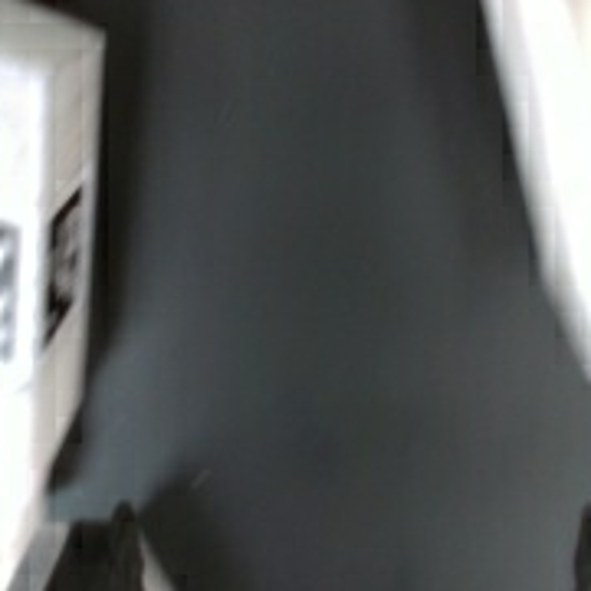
Next: the spot at [93, 238] or the spot at [77, 569], which is closer to the camera?
the spot at [77, 569]
Compared with the spot at [119, 310], is the spot at [41, 21] closer to the camera? Return a boolean.
true
Give me the depth of the spot at [366, 100]. Round it. Spell it out.
fourteen centimetres
Estimate how far from the lens the spot at [566, 310] is. Round it. Spell it out.
fifteen centimetres
What is the depth value of the spot at [192, 221]? Round it. Spell it out.
fifteen centimetres
